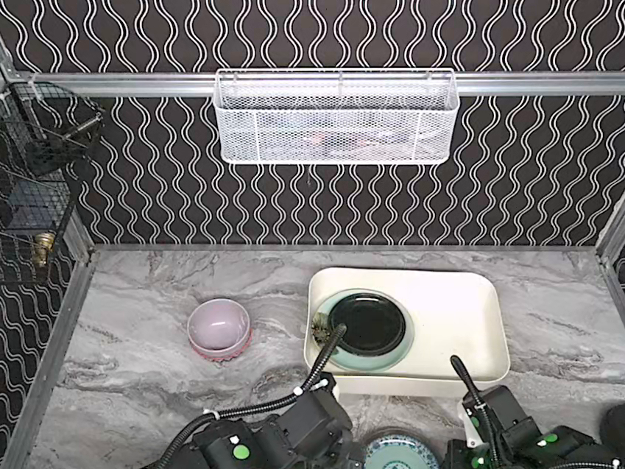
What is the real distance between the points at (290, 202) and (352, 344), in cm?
35.1
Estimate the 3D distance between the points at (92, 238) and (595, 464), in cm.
109.7
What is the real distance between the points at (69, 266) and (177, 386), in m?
0.444
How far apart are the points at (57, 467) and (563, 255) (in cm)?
109.2
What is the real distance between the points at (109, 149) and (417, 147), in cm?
59.7
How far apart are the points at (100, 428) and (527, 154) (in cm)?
95.4
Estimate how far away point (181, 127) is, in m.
1.047
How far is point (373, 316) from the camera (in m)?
1.054
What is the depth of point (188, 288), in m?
1.154
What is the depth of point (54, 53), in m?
0.926
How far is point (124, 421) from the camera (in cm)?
97.2
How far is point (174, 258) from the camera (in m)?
1.206
